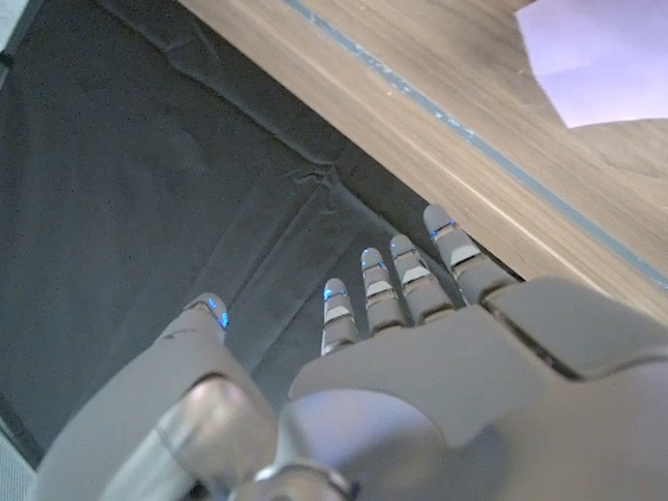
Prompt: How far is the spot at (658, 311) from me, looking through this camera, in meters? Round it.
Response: 0.28

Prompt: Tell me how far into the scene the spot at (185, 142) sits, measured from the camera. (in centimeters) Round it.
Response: 60

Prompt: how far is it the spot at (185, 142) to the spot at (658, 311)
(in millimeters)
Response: 711

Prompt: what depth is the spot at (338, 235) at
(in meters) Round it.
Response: 0.53

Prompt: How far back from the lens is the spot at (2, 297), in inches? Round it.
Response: 27

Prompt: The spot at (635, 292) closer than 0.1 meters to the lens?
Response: nope

